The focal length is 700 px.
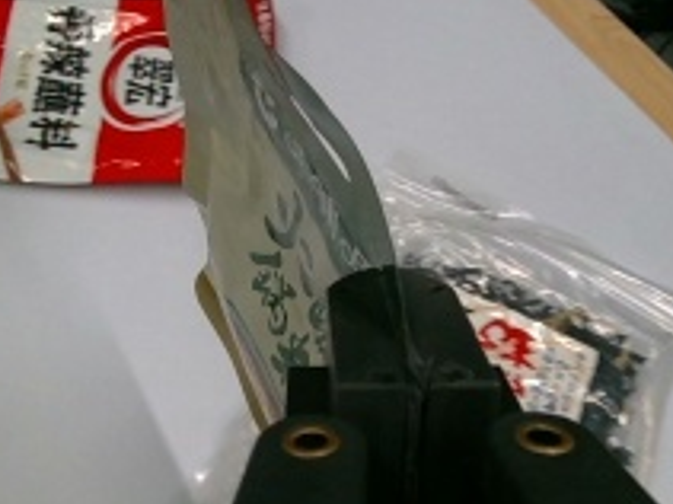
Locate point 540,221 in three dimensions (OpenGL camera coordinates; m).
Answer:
(0.117, 0.017, -0.400)

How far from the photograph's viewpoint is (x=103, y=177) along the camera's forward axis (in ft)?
1.215

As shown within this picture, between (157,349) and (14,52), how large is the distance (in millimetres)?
205

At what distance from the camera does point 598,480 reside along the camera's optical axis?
0.209 ft

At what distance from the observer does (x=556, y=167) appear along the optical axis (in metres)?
0.425

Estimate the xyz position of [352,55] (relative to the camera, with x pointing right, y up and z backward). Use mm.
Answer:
(10, 127, -456)

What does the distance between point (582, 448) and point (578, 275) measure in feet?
1.045

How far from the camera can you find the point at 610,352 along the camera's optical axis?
339 mm

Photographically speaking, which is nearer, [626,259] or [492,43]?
[626,259]

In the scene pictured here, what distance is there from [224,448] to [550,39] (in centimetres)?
35.9

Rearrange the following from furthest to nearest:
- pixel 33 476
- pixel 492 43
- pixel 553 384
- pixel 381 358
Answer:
pixel 492 43, pixel 553 384, pixel 33 476, pixel 381 358

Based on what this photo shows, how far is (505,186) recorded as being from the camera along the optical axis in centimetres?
41.1

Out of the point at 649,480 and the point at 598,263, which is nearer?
the point at 649,480

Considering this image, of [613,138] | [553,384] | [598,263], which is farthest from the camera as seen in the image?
[613,138]

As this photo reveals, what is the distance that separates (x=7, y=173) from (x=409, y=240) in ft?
0.703

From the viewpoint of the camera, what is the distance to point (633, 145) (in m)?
0.444

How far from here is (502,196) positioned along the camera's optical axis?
0.406 metres

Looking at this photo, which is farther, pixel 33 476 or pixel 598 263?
pixel 598 263

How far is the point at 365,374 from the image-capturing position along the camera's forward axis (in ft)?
0.262

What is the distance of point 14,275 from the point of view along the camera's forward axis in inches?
13.38

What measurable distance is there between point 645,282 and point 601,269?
0.090 ft

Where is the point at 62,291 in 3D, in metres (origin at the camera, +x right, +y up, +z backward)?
(-0.135, -0.020, -0.339)
